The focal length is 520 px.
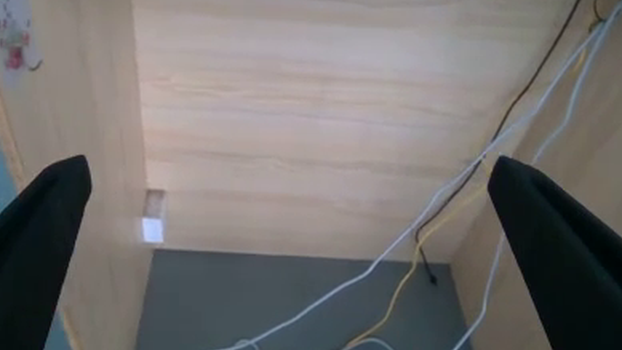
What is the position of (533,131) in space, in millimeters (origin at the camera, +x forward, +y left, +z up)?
(1118, -427, 78)

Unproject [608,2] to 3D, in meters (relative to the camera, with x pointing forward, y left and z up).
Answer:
(0.927, -0.462, 0.269)

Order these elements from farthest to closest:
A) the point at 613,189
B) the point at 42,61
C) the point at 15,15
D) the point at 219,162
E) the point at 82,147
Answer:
1. the point at 219,162
2. the point at 613,189
3. the point at 82,147
4. the point at 42,61
5. the point at 15,15

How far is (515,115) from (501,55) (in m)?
0.14

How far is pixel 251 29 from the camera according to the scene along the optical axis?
0.93 m

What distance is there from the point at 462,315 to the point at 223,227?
1.978ft

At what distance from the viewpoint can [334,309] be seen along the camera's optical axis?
4.181ft

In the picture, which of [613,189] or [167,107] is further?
[167,107]

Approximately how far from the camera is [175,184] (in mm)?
1157

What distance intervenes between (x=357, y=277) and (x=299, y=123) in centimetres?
45.9

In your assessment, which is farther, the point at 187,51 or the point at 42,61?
the point at 187,51

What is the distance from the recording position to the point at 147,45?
92.5cm

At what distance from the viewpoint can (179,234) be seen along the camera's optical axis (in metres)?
1.27

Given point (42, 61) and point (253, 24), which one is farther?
point (253, 24)

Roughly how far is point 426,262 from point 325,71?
0.63 metres

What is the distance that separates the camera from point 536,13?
0.96 meters

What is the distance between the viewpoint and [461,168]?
119.6 cm

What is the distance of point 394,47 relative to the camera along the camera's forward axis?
98.3 centimetres

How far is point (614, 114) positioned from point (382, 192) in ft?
1.53

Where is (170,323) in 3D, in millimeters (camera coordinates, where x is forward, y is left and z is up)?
(1180, 316, -339)

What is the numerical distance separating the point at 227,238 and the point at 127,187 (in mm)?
424

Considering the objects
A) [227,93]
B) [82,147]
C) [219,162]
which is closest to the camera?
[82,147]

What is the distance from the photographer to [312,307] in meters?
1.26
